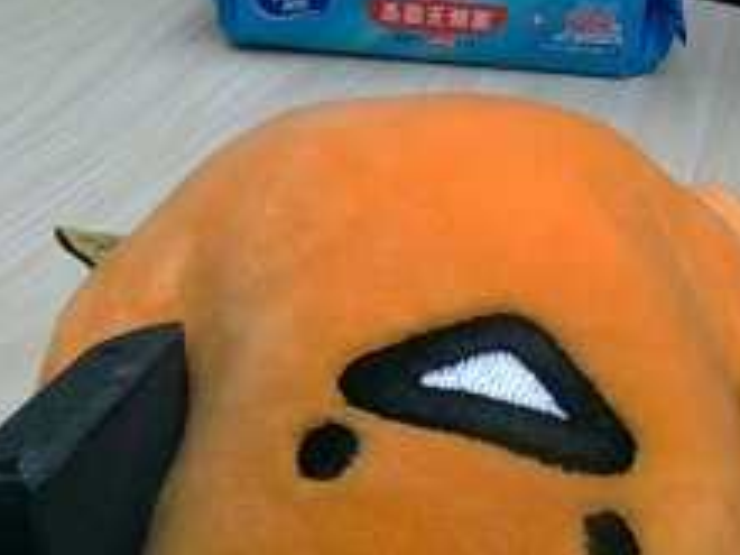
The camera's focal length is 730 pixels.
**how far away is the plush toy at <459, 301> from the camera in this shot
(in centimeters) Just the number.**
8.2

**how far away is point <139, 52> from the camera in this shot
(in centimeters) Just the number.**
33.5

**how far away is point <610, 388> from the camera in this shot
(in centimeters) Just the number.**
7.8

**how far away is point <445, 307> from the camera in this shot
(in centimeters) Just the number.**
8.2

